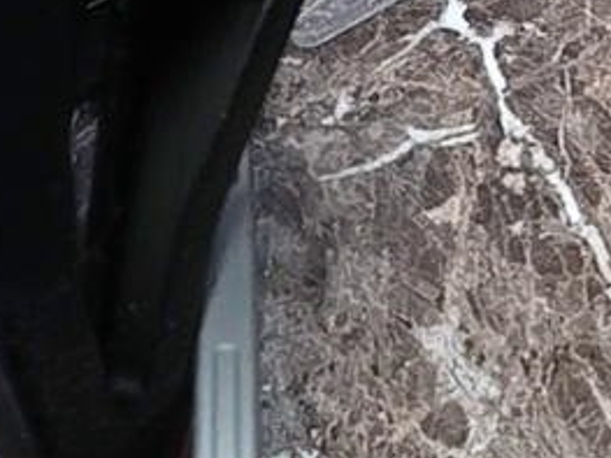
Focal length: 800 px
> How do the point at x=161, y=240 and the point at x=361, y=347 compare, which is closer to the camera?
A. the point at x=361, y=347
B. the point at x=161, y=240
B
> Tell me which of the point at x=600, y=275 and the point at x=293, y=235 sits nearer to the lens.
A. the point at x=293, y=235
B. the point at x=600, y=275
B
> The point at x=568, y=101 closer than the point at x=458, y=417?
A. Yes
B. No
B
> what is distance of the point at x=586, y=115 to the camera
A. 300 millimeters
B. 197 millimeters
A
